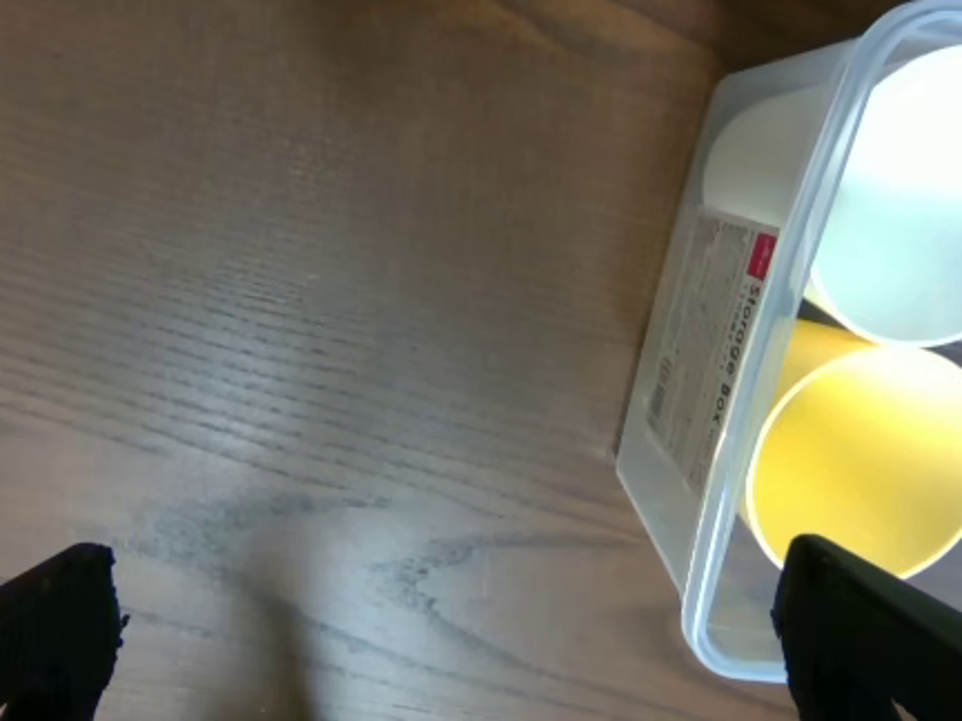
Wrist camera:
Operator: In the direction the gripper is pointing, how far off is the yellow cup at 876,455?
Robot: 12.4 cm
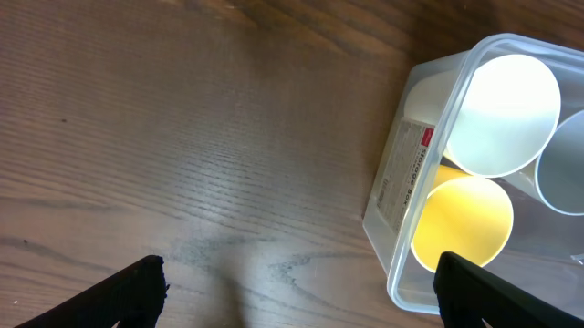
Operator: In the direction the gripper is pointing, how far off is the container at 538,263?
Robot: 17.8 cm
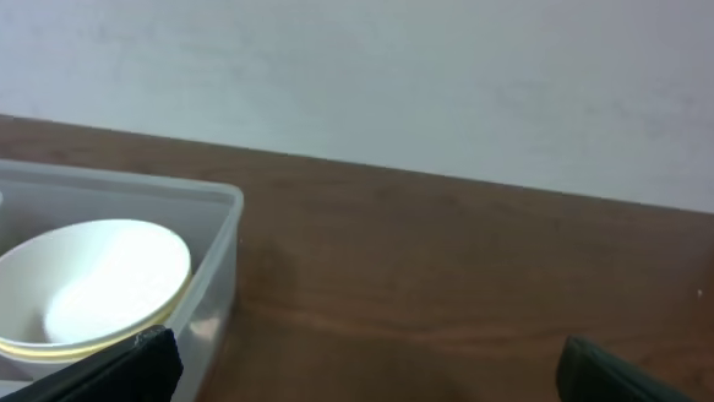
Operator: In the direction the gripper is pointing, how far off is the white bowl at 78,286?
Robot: 15.3 cm
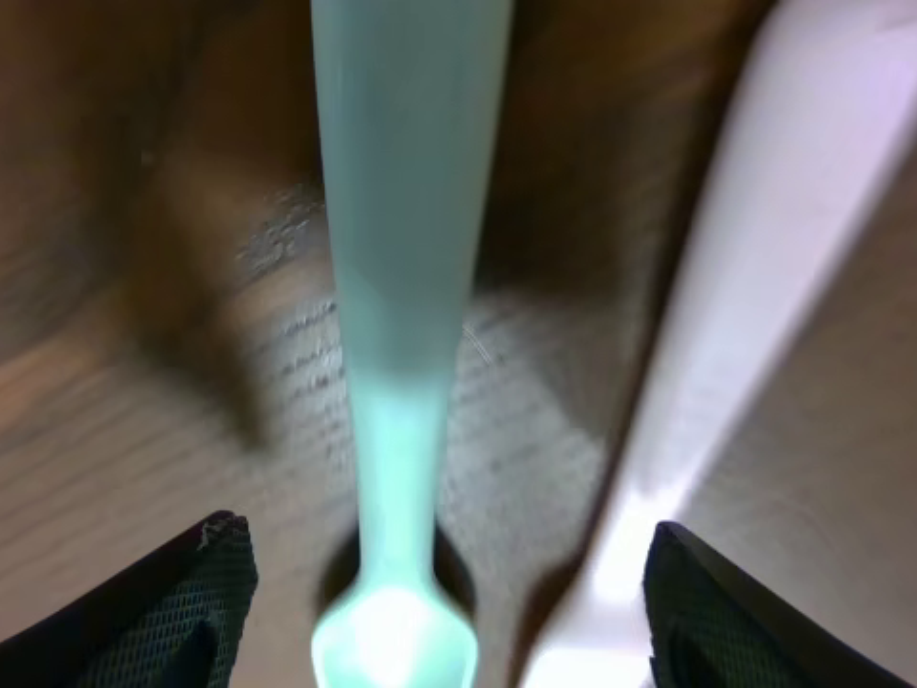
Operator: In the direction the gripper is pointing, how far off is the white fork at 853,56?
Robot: 0.9 cm
